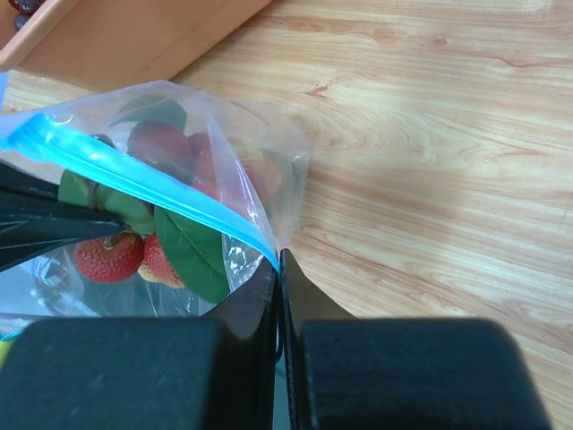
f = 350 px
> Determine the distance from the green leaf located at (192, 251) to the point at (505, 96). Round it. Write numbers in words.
Twenty-five centimetres.
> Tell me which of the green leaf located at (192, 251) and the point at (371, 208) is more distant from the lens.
The point at (371, 208).
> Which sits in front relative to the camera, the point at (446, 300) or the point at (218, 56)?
The point at (446, 300).
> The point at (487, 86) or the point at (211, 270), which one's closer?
The point at (211, 270).
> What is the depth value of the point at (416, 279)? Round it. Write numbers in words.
Twenty-eight centimetres.
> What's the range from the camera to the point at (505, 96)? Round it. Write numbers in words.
Twenty-six centimetres.
